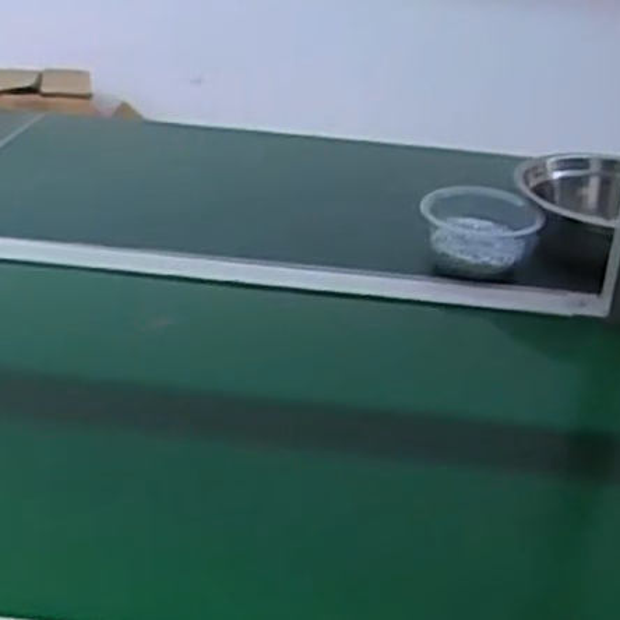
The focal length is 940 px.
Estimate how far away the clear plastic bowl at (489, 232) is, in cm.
90.3
